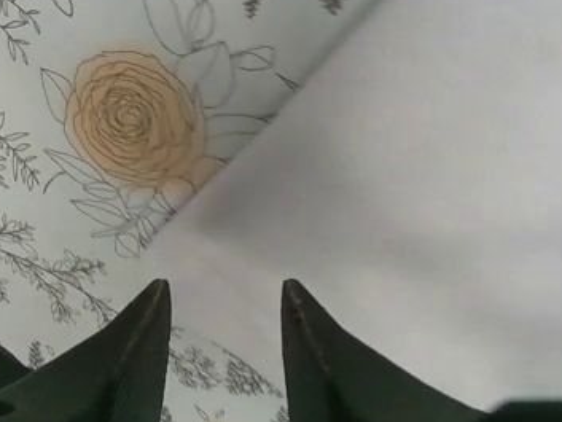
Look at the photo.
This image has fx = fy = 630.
the surface at x=207, y=277 depth ... 19cm
the surface at x=543, y=97 camera range ... 14cm
depth to the surface at x=83, y=171 ... 18cm
